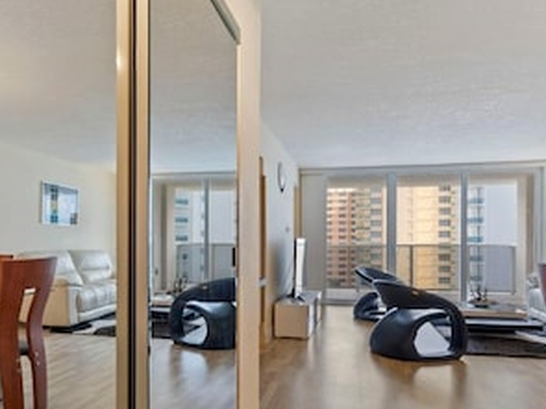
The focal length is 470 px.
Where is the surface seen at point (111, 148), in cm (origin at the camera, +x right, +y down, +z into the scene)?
(-38, -12, 110)

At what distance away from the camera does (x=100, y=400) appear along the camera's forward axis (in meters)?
1.24

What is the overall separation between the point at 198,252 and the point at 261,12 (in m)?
1.66

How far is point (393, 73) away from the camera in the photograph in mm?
3723

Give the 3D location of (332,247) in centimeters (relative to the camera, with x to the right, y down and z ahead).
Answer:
(105, 80, 846)

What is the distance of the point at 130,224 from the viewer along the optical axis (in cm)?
107

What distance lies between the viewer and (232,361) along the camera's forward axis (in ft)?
5.86

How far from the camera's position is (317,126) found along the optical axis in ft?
17.7

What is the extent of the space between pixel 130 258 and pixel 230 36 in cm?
117

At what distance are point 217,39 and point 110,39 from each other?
66 cm

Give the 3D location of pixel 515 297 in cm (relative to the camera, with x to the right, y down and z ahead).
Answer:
(412, 161, 804)

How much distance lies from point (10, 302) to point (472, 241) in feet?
25.9

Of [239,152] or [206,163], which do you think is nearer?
[206,163]

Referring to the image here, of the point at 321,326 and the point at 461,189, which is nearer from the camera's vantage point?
the point at 321,326

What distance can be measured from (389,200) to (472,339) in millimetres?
3545

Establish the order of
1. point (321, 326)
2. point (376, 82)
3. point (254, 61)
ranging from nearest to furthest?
point (254, 61) → point (376, 82) → point (321, 326)

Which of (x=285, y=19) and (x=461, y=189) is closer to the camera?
(x=285, y=19)

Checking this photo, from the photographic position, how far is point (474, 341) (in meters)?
5.07

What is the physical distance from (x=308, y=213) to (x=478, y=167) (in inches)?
116

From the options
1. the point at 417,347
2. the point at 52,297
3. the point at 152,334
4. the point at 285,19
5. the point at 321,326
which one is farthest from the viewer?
the point at 321,326

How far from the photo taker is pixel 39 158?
165cm

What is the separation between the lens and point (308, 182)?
28.0ft

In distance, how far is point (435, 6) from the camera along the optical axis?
2671mm
